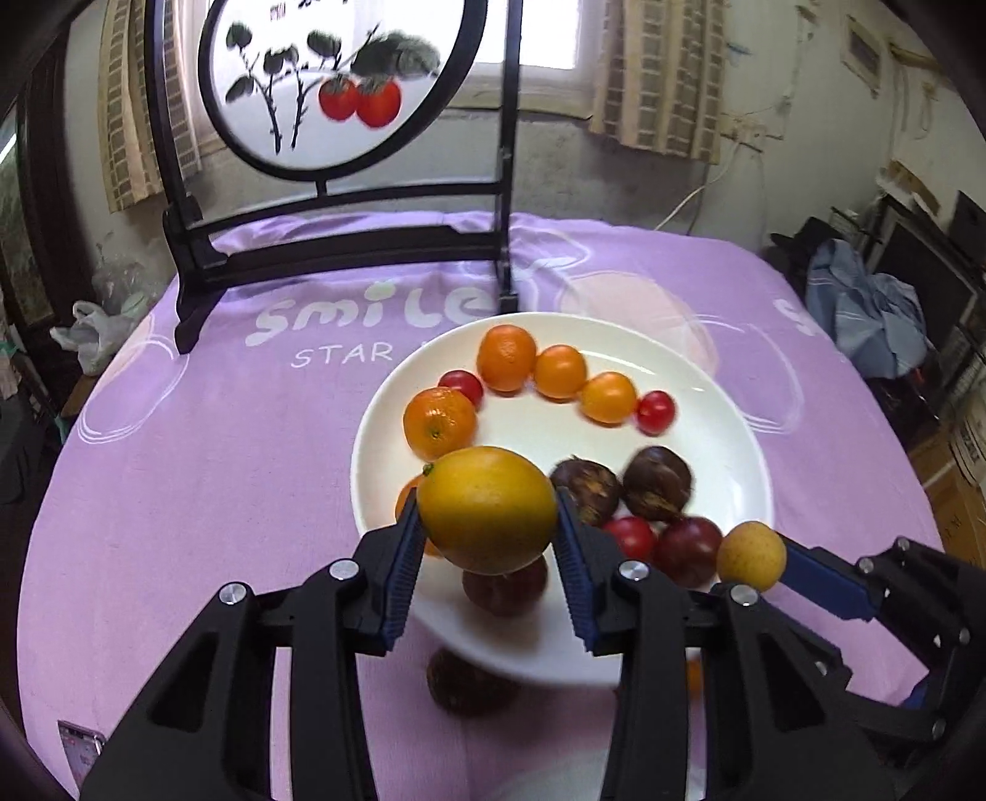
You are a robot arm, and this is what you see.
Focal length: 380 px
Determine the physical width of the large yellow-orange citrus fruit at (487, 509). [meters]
roughly 0.039 meters
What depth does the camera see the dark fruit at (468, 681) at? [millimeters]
roughly 135 millimeters
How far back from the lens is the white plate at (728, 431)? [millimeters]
roughly 229 millimeters
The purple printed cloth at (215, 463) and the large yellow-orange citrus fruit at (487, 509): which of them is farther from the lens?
the purple printed cloth
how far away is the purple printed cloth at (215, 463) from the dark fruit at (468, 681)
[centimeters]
roughly 21.8 centimeters
